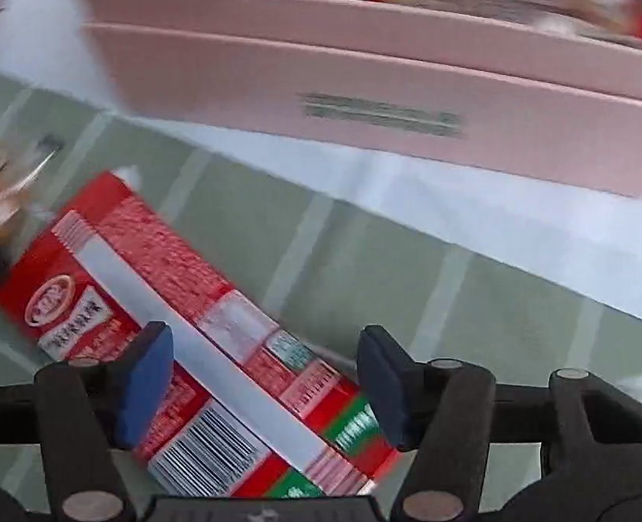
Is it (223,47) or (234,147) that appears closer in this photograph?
(223,47)

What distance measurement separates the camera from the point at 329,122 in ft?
0.609

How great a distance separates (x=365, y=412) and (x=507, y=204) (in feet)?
0.269

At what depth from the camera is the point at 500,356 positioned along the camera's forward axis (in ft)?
0.544

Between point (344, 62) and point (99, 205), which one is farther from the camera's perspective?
point (99, 205)

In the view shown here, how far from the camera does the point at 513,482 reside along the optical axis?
145 millimetres

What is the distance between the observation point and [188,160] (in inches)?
7.74

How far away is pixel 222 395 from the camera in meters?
0.164

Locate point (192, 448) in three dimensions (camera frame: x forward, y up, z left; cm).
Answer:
(15.8, -5.5, 3.6)

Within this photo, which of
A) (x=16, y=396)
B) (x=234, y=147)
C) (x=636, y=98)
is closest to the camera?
(x=16, y=396)

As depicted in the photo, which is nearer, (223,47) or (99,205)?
(223,47)

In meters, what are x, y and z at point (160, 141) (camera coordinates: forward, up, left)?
(0.200, 0.043, 0.058)

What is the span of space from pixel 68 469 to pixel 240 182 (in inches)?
5.47

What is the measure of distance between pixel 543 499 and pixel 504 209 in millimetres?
136

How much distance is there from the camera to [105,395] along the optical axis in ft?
0.297

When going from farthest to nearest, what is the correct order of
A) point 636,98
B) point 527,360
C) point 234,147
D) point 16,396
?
point 234,147 → point 527,360 → point 636,98 → point 16,396

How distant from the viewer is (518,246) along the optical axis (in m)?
0.179

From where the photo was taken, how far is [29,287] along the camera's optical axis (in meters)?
0.176

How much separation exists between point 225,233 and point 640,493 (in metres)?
0.150

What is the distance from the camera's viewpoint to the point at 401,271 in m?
0.178

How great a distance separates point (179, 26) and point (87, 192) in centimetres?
6.7

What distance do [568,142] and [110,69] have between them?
155 millimetres

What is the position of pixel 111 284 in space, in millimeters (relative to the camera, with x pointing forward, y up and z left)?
(176, -8, 66)
